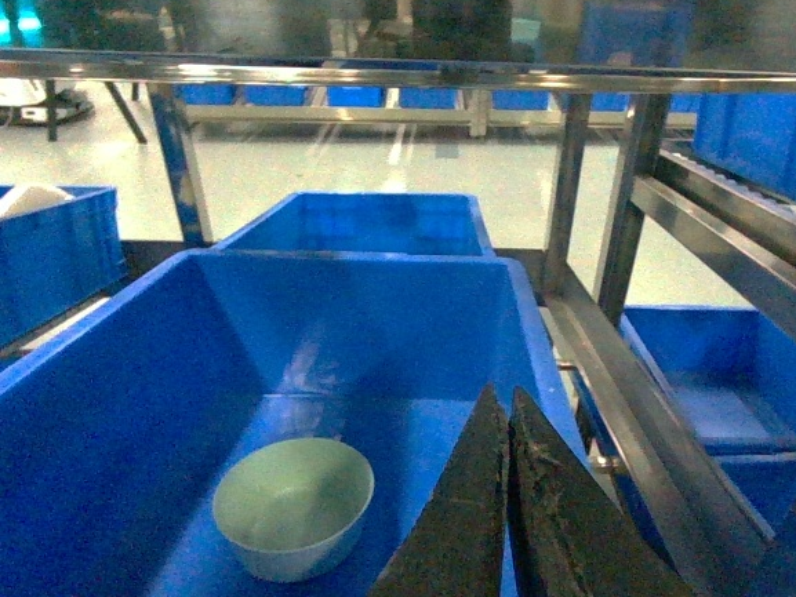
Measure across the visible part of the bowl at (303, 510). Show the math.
True size ≈ 11.4 cm
Edges: (213, 510), (366, 510)
Apparent size = 366 - 213 = 153 px
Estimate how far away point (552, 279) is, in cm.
102.3
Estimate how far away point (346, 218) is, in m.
1.015
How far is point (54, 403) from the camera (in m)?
0.370
